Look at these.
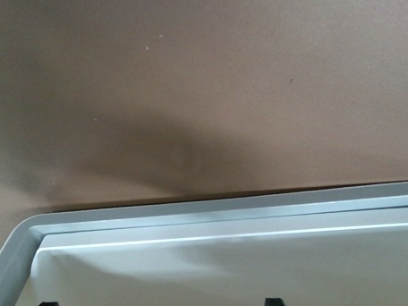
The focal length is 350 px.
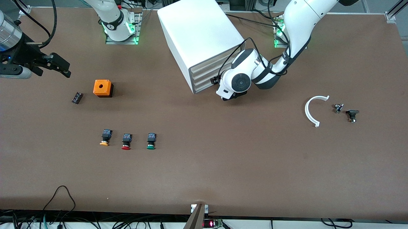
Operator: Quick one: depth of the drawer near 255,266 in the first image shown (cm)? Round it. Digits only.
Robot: 20
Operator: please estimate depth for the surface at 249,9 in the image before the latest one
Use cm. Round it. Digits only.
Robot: 15
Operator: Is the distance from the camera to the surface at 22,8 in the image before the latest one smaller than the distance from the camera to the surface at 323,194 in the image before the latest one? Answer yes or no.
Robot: yes
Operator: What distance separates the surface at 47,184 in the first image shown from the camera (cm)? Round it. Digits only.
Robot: 21
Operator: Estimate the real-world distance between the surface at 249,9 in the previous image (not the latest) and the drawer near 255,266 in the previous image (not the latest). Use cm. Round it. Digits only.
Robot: 14
